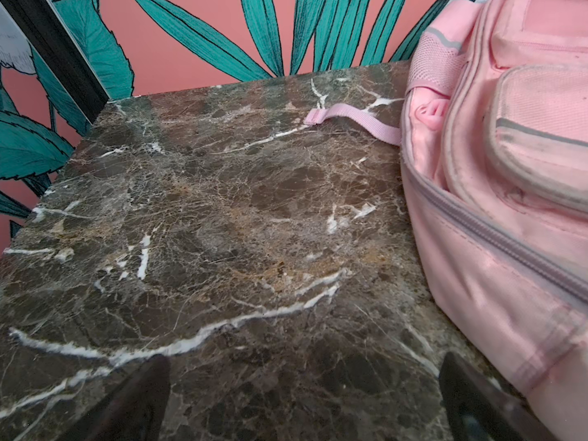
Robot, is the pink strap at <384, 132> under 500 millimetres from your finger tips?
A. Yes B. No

A

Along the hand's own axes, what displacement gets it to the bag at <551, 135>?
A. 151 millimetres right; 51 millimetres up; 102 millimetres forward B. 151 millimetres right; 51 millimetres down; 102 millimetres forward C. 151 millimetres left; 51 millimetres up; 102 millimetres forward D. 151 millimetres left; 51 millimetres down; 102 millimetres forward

A

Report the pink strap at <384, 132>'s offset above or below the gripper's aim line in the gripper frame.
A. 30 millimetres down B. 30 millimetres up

B

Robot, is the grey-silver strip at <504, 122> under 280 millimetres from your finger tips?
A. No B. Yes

B

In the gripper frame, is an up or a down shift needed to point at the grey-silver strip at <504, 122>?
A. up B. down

A

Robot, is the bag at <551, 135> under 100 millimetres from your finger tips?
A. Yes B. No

B

